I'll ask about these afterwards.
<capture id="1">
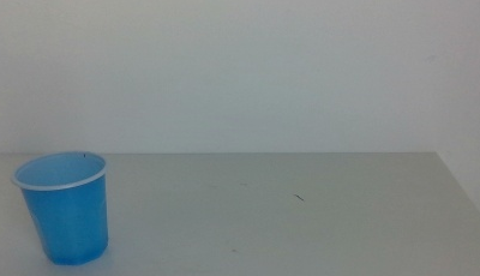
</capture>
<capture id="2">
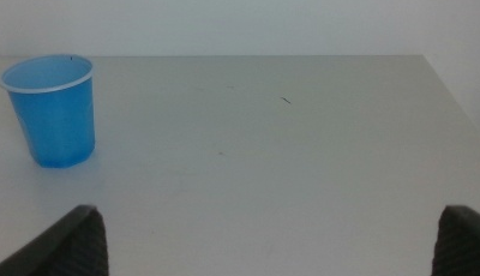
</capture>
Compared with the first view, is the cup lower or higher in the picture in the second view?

Higher

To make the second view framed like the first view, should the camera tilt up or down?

Up

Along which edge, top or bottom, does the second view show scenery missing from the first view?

Bottom

